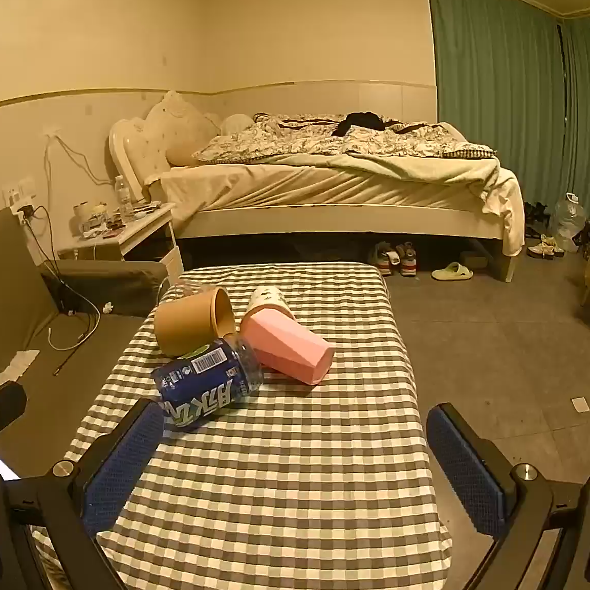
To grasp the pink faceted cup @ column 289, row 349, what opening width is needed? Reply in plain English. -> About 5.9 cm.
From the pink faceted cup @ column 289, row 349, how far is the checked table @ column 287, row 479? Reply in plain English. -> Roughly 13.7 cm.
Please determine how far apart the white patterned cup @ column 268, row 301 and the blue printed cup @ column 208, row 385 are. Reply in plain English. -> About 13.8 cm.
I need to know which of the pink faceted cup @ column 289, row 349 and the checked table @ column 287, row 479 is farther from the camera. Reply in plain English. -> The pink faceted cup.
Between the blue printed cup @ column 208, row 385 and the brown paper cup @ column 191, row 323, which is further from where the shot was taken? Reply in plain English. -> The brown paper cup is further.
